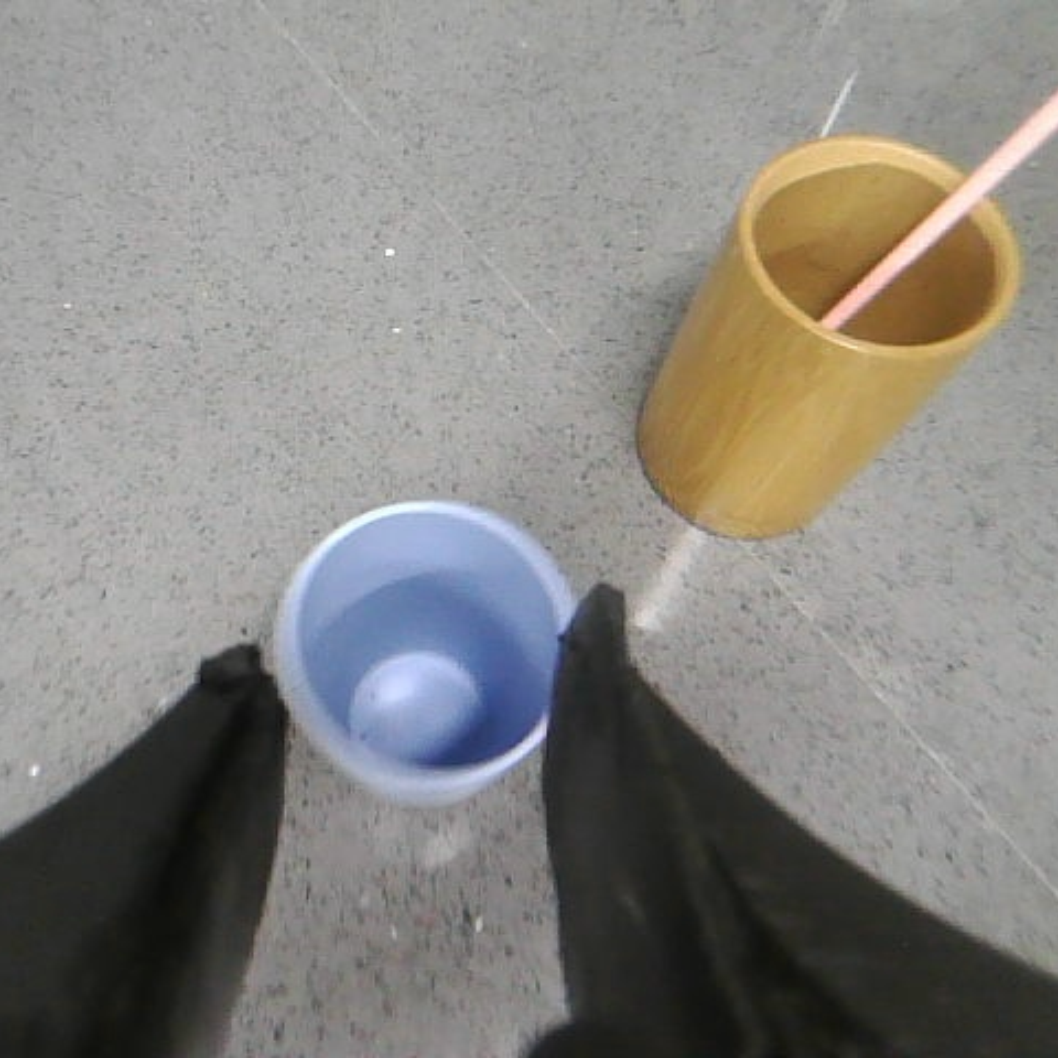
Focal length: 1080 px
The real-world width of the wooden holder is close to 79 millimeters.
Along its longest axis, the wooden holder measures 148 millimeters.
